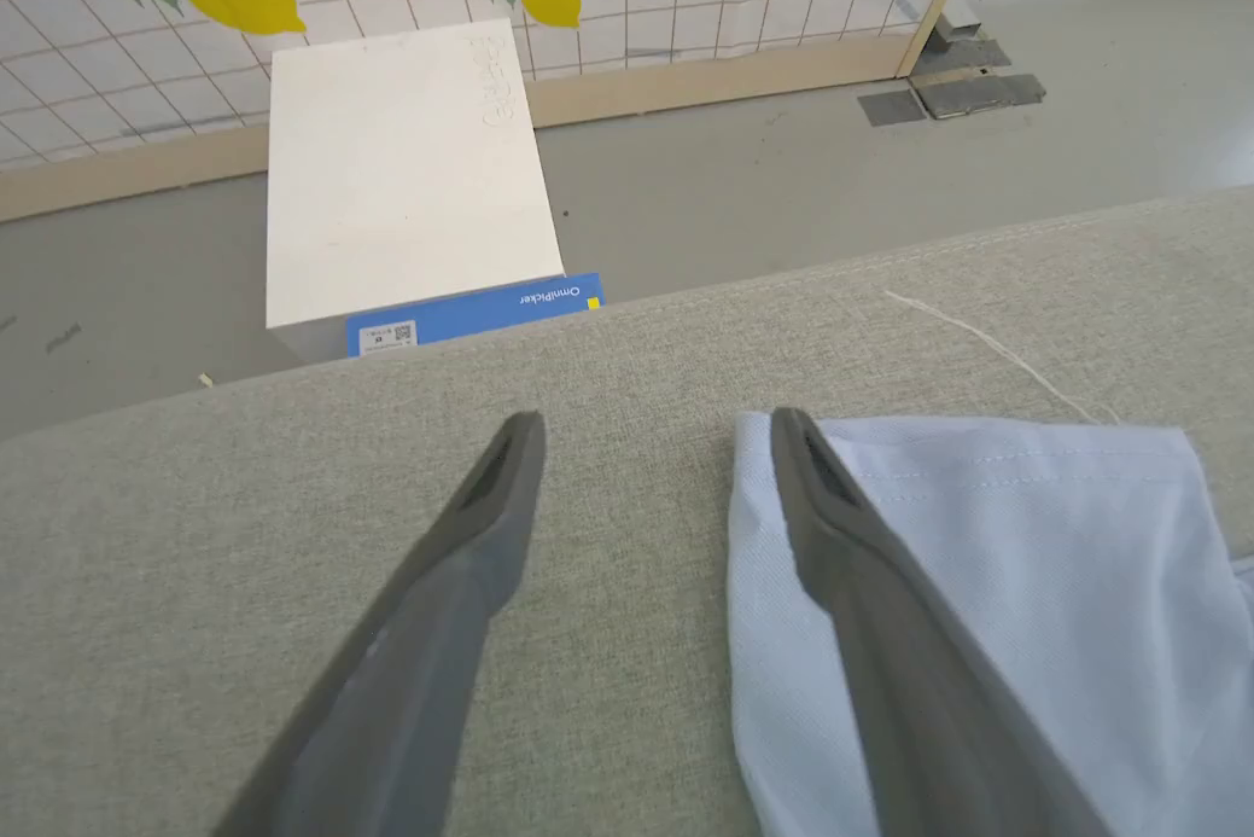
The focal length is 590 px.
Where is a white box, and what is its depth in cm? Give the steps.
Location: (409, 210)
Edges: (268, 213), (537, 156)
Size in the image = sqrt((537 - 268)**2 + (213 - 156)**2) = 275 px
Real size ~ 22.2 cm
Distance from the camera = focal length * real size / size in the image = 590 * 22.2 / 275 = 47.6 cm
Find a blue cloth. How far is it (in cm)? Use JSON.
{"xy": [1208, 672], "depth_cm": 14.8}
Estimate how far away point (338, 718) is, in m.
0.060
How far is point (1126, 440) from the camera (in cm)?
17.6
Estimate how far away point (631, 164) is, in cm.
69.3
